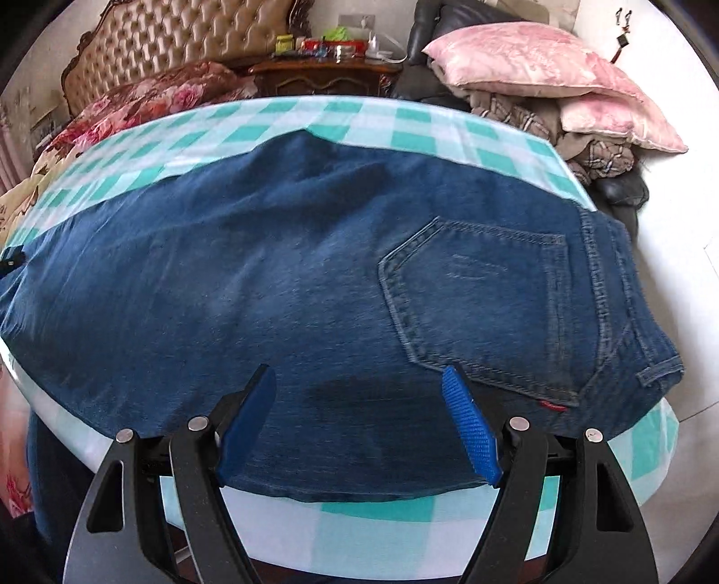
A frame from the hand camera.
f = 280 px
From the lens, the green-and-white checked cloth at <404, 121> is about 34 centimetres away.
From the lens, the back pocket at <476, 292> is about 16 centimetres away.
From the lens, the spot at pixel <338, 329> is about 15 centimetres away.
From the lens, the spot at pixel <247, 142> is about 29 centimetres away.
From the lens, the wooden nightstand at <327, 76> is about 78 centimetres away.
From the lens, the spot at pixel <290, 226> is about 18 centimetres away.
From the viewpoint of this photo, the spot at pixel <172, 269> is 17 centimetres away.
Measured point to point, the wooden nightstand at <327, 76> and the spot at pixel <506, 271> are 103 centimetres apart.
